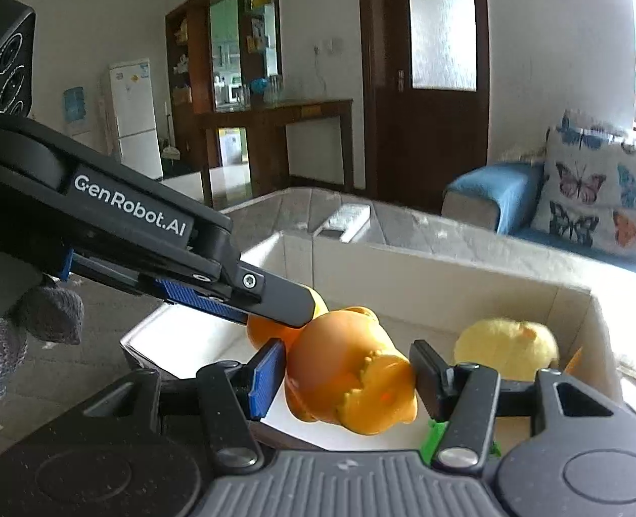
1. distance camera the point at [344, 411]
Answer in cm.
Roughly 11.3 centimeters.
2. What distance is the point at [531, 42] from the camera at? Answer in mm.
Roughly 1383 millimeters.
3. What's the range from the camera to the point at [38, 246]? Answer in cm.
Roughly 9.7 centimeters.
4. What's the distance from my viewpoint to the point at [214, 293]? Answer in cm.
Roughly 13.1 centimeters.
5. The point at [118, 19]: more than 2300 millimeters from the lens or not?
Yes.
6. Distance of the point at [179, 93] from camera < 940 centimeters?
Yes.
